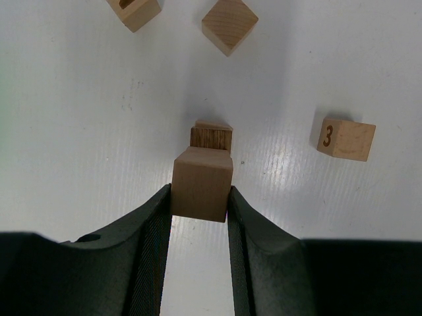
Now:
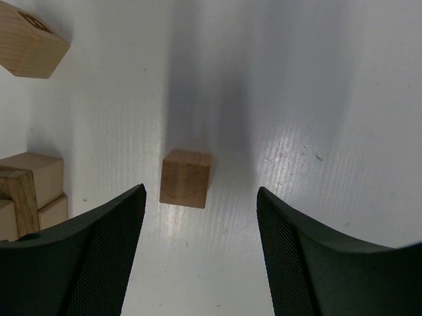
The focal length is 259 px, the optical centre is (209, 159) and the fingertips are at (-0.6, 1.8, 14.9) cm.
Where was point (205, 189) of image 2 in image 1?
[370, 145]
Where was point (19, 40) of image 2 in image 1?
[241, 21]
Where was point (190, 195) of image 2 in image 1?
[358, 149]
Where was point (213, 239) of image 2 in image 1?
[346, 196]
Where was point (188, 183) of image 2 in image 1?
[358, 139]
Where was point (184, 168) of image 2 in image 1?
[357, 127]
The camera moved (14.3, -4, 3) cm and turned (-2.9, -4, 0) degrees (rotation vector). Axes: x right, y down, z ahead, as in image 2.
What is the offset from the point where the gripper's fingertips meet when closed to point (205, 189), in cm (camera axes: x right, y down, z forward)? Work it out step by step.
Match in image 1: (370, 145)
Lens distortion: small
With the camera's turn undone = (370, 145) rotated by (2.9, 4, 0) degrees = (397, 131)
Parallax in x = 397 - 205 = 192 px
Pixels from centre = 397 - 209 = 188 px
Depth = (focal length × move right - pixels from centre × move ahead) / parallax = (259 × 14.3 - 188 × 3) / 192 = (3703.7 - 564) / 192 = 3139.7 / 192 = 16.4 cm
Right of the camera = (x - centre x) × depth / focal length = (205 - 209) × 16.4 / 259 = -0.3 cm
Down from the camera = (y - centre y) × depth / focal length = (189 - 159) × 16.4 / 259 = 1.9 cm
From the fingertips = (right, down, depth) - fingertips = (-0.3, 1.9, 16.4) - (-0.6, 1.8, 14.9) = (0.3, 0.1, 1.5) cm
Would closing now pinch that exact spot? maybe
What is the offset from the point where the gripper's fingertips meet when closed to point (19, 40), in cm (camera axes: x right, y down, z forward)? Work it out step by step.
Match in image 1: (241, 21)
Lens distortion: small
With the camera's turn undone = (241, 21) rotated by (2.9, 4, 0) degrees = (261, 2)
Parallax in x = 261 - 19 = 242 px
Pixels from centre = 261 - 209 = 52 px
Depth = (focal length × move right - pixels from centre × move ahead) / parallax = (259 × 14.3 - 52 × 3) / 242 = (3703.7 - 156) / 242 = 3547.7 / 242 = 14.7 cm
Right of the camera ≈ -11.0 cm
Down from the camera ≈ -6.8 cm
From the fingertips = (right, down, depth) - fingertips = (-11.0, -6.8, 14.7) - (-0.6, 1.8, 14.9) = (-10.4, -8.6, -0.2) cm
Would closing now pinch that exact spot? no
